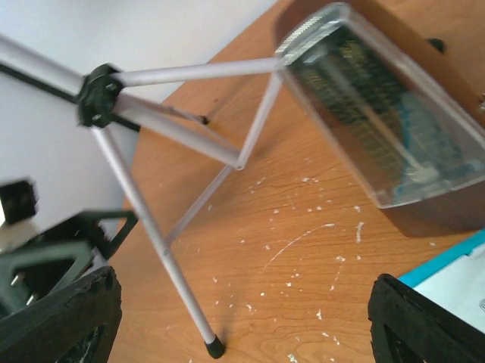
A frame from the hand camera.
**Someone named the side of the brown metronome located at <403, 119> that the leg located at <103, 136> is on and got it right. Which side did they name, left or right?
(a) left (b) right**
(a)

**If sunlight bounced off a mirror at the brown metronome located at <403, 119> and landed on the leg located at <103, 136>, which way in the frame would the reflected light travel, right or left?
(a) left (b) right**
(a)

